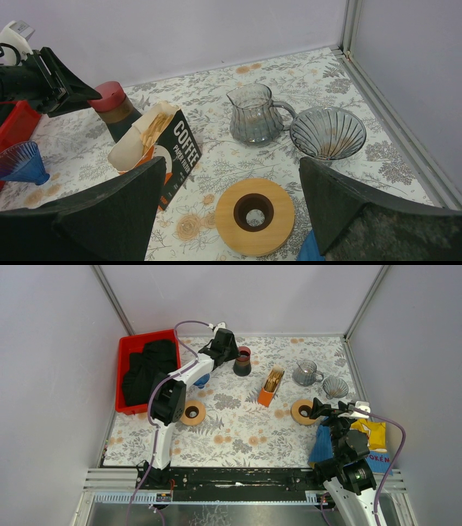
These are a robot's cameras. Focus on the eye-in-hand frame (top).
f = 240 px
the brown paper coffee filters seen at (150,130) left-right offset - Left: 13.9 cm
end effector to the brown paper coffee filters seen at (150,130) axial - 17.5 cm
